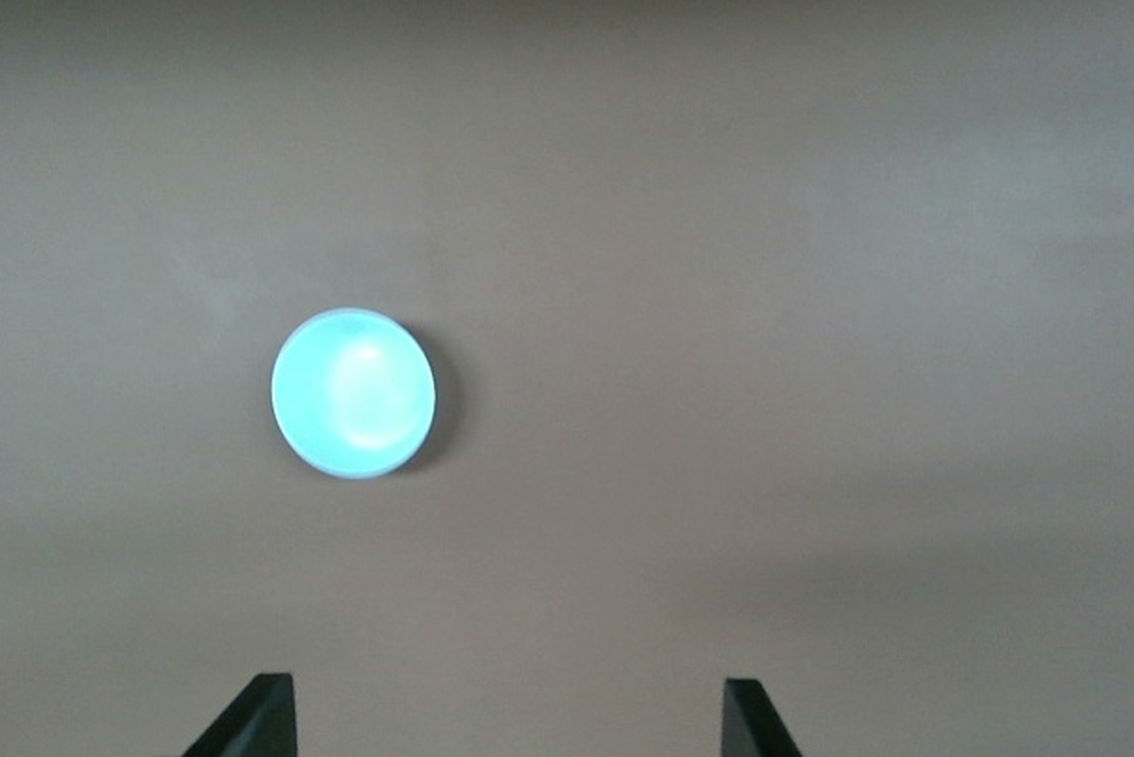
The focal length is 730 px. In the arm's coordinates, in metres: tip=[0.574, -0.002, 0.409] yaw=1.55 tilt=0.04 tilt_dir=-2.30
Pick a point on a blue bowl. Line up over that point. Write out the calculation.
Blue bowl: pixel (353, 380)
Going straight down, the gripper lands at: (563, 460)
Gap right in the picture ≈ -0.161 m
Gap up in the picture ≈ 0.065 m
Picture right, in the arm's axes = (cos(yaw), sin(yaw)) = (cos(1.55), sin(1.55)) = (0.021, 1.000)
Picture up, in the arm's axes = (-sin(yaw), cos(yaw)) = (-1.000, 0.021)
Move = gap right · picture right + gap up · picture up = -0.161 · (0.021, 1.000) + 0.065 · (-1.000, 0.021) = (-0.068, -0.160) m
Goal = tip + move = (0.574, -0.002) + (-0.068, -0.160) = (0.506, -0.162) m
Length of the move = √((-0.068)² + (-0.160)²) = 0.174 m
Lined up to begin with (within 0.02 m)? 0.174 ≥ 0.02, so no
